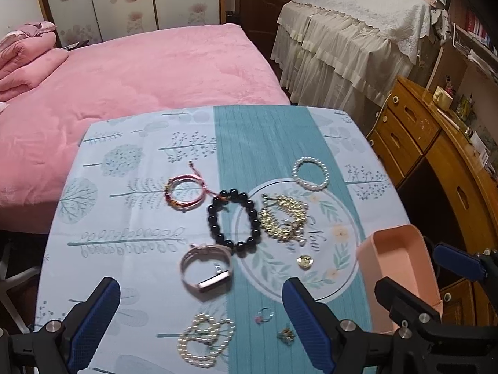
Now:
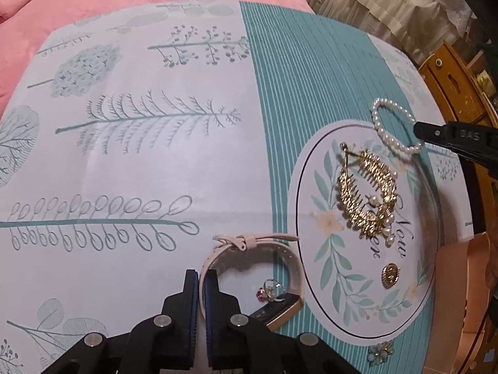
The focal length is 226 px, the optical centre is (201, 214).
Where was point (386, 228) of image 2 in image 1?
[297, 236]
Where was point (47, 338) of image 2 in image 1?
hidden
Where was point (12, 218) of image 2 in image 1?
[82, 240]
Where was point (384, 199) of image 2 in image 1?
[296, 220]
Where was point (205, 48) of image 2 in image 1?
[190, 149]
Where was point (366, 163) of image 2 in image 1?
[281, 202]
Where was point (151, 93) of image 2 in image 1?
[162, 178]
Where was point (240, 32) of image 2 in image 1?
[211, 134]
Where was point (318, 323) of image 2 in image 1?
[254, 288]
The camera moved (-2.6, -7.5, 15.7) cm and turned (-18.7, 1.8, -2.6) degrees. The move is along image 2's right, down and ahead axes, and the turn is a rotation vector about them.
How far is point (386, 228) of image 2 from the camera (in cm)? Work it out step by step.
Same point in image 1: (297, 236)
Lens distortion: too large to triangulate
Estimated depth ≈ 14.5 cm
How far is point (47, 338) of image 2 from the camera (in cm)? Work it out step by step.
Same point in image 1: hidden, so can't triangulate
Estimated depth ≈ 12.8 cm
